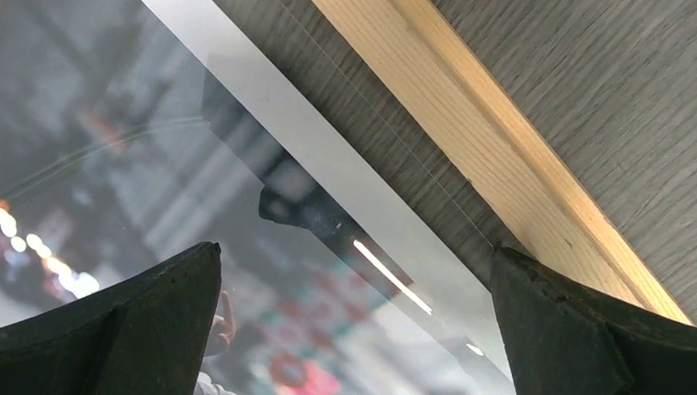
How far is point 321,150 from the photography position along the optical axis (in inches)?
5.84

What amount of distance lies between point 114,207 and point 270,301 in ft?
0.23

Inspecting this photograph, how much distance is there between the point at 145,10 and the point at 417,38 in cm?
8.6

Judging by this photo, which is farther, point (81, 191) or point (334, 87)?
point (81, 191)

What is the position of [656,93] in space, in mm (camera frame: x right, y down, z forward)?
(82, -28, 119)

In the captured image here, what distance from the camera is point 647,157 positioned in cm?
12.5

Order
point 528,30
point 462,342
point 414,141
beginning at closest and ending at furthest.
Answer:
point 528,30 → point 414,141 → point 462,342

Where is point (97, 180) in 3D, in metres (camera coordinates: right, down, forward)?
(-0.096, -0.007, 0.178)

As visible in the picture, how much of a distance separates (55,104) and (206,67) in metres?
0.07

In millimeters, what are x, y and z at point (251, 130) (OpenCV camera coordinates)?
(-32, -22, 152)

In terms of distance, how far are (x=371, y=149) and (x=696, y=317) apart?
0.11 meters

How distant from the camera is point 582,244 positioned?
13.5cm

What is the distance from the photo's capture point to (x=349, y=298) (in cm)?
16.9

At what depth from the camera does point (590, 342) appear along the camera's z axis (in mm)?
84

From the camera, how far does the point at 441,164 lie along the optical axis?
0.464 feet

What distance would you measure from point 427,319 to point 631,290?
6.6 cm

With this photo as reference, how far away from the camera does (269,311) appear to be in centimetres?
18.2

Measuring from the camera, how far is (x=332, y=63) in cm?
13.8

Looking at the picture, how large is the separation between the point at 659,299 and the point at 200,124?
0.514 ft

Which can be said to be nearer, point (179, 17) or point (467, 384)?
point (179, 17)

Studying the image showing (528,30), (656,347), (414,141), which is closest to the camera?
(656,347)

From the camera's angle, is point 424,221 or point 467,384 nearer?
point 424,221

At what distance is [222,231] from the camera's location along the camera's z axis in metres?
0.17
